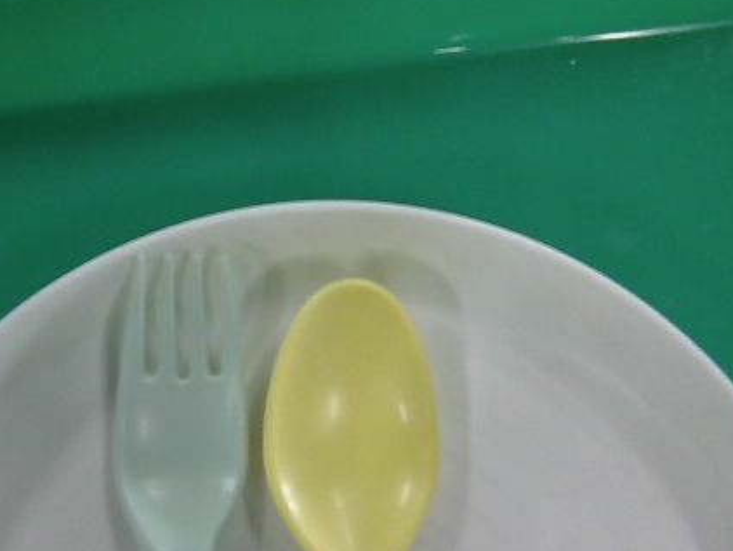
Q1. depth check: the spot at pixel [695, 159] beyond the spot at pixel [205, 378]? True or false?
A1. True.

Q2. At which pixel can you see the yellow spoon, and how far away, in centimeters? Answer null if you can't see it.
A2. [351, 433], 14.9 cm

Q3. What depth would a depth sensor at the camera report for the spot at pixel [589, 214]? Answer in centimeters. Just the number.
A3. 17.2

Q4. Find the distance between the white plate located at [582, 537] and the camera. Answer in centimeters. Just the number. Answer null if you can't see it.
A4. 15.7

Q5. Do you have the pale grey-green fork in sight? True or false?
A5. True.

